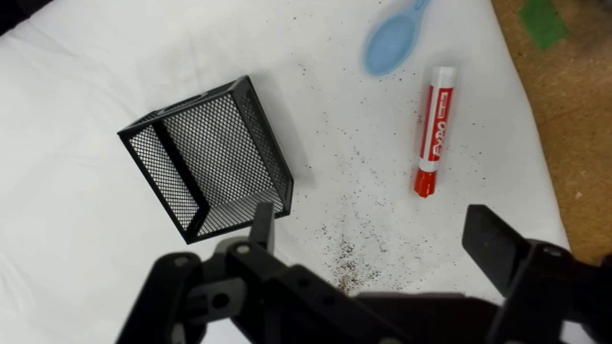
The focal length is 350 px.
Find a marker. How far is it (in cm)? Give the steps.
Position in the image: (445, 73)
Edges: (422, 197), (445, 66)
Apparent size = √((445 − 422)² + (197 − 66)²) = 133 px
Real size ≈ 11.8 cm
Distance from the camera = focal length × real size ÷ apparent size = 350 × 11.8 ÷ 133 = 31.1 cm
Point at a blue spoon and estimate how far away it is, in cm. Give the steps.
Position in the image: (392, 42)
Edges: (382, 23), (413, 47)
Apparent size = √((413 − 382)² + (47 − 23)²) = 39 px
Real size ≈ 3.1 cm
Distance from the camera = focal length × real size ÷ apparent size = 350 × 3.1 ÷ 39 = 27.8 cm
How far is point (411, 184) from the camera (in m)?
0.34
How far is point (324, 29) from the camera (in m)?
0.28
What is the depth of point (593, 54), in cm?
27.9
